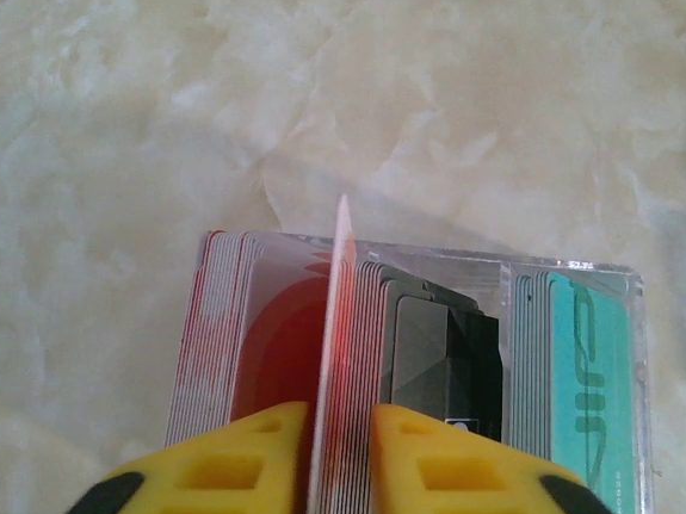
From the viewpoint of this photo, the dark card seen at (434, 354) is 11 cm away.
Judging by eye, the surface at (579, 30) is 19 cm from the camera.
In camera coordinates, the surface at (432, 137) has a depth of 19 cm.
Weighing the surface at (106, 186) against the surface at (406, 261) for camera distance, the nearer is the surface at (406, 261).
Measured from the camera, the surface at (636, 150) is 17 cm away.
